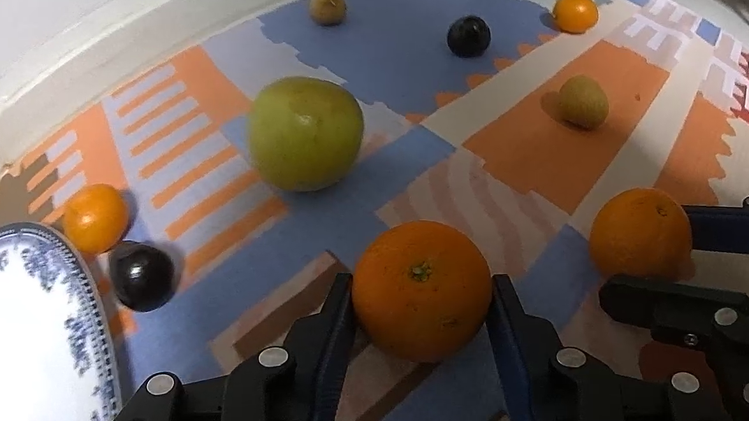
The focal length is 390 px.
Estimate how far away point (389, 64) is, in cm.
23.4
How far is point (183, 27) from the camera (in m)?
0.252
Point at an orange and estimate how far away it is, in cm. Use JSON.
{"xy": [420, 285], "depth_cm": 9.9}
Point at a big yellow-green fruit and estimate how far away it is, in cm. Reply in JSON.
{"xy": [306, 124], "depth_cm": 13.9}
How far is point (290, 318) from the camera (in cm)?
13.1
